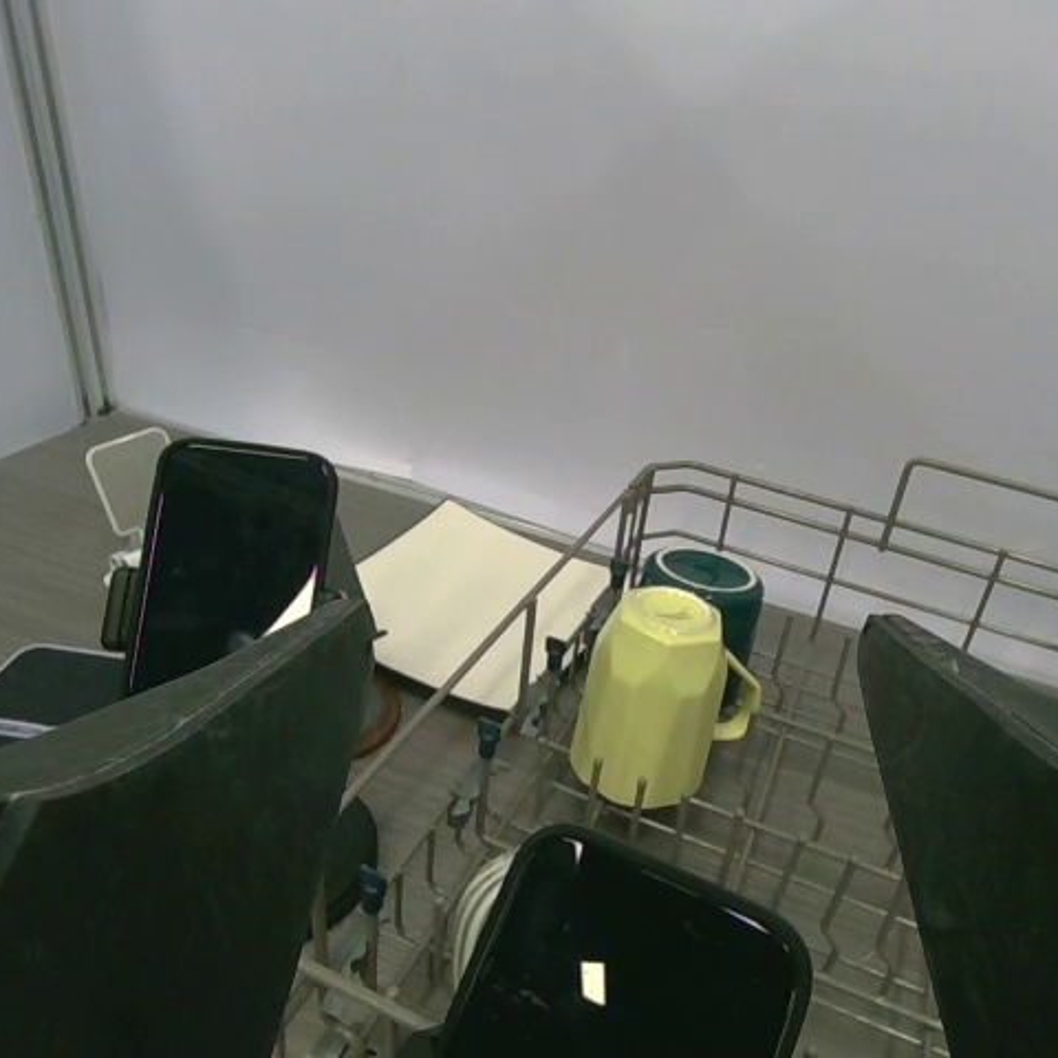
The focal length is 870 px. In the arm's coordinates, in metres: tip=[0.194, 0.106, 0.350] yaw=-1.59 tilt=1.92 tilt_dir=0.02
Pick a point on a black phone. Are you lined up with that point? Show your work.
Black phone: at (611, 953)
Where the gripper would land if lowered vertically: (567, 974)
Offset right in the image ≈ 0.010 m
Offset up in the image ≈ 0.003 m
Image right, in the arm's axes = (cos(yaw), sin(yaw)) = (cos(-1.59), sin(-1.59)) = (-0.019, -1.000)
Image up, in the arm's axes = (-sin(yaw), cos(yaw)) = (1.000, -0.019)
Move = offset right · image right + offset up · image up = 0.010 · (-0.019, -1.000) + 0.003 · (1.000, -0.019) = (0.003, -0.010) m
Target = tip + move = (0.194, 0.106) + (0.003, -0.010) = (0.197, 0.096) m
Distance to move = √(0.003² + (-0.010)²) = 0.010 m
Lined up (within 0.02 m)? 0.010 < 0.02, so yes
